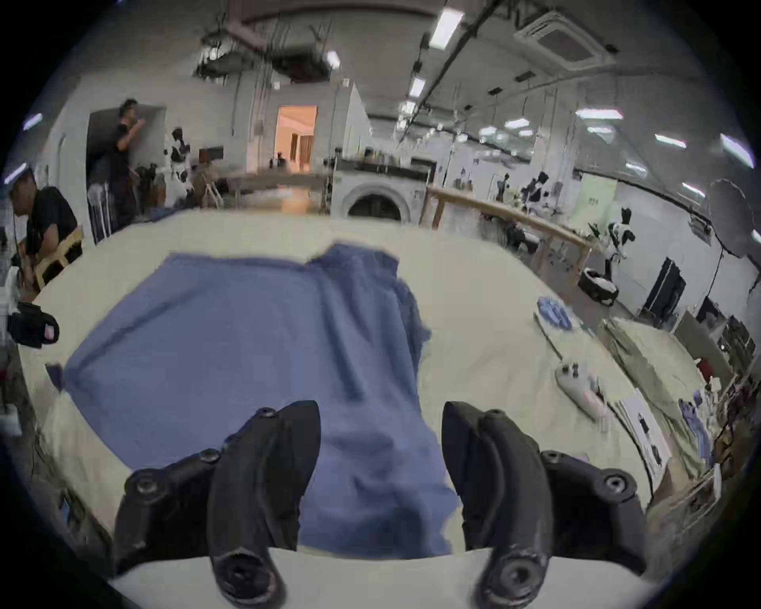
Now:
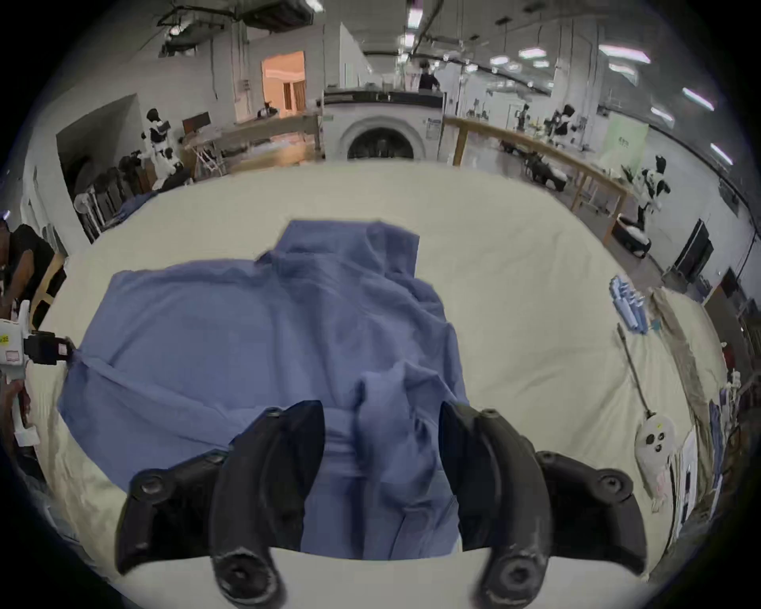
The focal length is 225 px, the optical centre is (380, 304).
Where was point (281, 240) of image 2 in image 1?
[328, 250]
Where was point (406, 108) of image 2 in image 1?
[398, 180]
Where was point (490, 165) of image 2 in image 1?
[471, 231]
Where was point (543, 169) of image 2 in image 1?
[518, 234]
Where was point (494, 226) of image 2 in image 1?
[448, 265]
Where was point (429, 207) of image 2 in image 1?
[407, 252]
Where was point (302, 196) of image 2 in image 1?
[323, 236]
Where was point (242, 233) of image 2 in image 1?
[285, 250]
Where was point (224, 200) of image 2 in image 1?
[261, 228]
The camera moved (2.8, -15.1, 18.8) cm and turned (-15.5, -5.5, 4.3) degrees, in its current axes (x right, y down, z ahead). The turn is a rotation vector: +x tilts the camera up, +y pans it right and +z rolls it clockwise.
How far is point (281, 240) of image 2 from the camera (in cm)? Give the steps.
Same point in image 1: (328, 250)
Lens distortion: too large to triangulate
Estimated depth: about 22.0 cm
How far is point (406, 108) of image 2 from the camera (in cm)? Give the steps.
Same point in image 1: (398, 180)
Lens distortion: too large to triangulate
Estimated depth: about 79.5 cm
